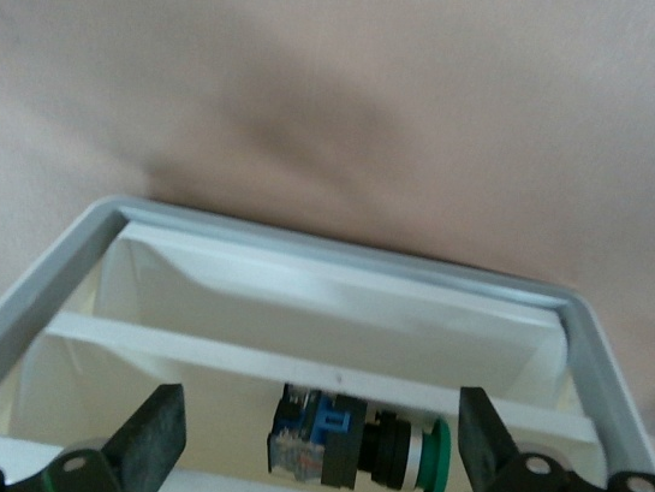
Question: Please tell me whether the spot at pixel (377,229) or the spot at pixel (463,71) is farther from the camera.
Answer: spot at pixel (377,229)

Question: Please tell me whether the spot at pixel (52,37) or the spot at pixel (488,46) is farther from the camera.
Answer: spot at pixel (52,37)

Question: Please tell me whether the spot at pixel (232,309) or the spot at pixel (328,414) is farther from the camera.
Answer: spot at pixel (232,309)

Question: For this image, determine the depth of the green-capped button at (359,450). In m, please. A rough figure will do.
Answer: 0.20

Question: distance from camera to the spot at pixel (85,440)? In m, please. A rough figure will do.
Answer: 0.22

